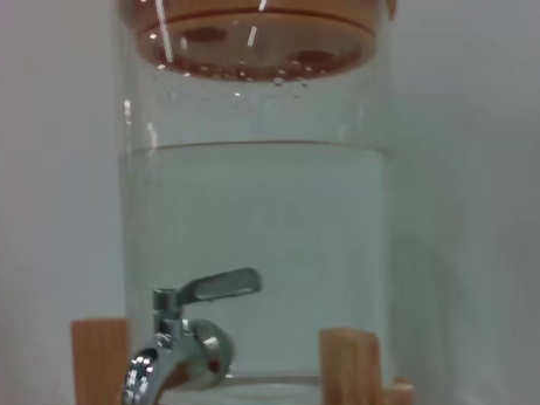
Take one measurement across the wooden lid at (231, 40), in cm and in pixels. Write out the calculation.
True size ≈ 12.4 cm
Edge pixels: (136, 40), (376, 40)
Size in pixels = 376 − 136 = 240 px
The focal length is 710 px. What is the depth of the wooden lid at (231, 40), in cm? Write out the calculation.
Distance = focal length × true size ÷ size in pixels = 710 × 12.4 ÷ 240 = 36.7 cm
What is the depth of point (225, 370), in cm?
33.9
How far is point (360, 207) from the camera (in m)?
0.358
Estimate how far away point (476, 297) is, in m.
0.477
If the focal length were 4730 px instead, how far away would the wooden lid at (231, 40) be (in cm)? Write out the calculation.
Distance = focal length × true size ÷ size in pixels = 4730 × 12.4 ÷ 240 = 244.4 cm
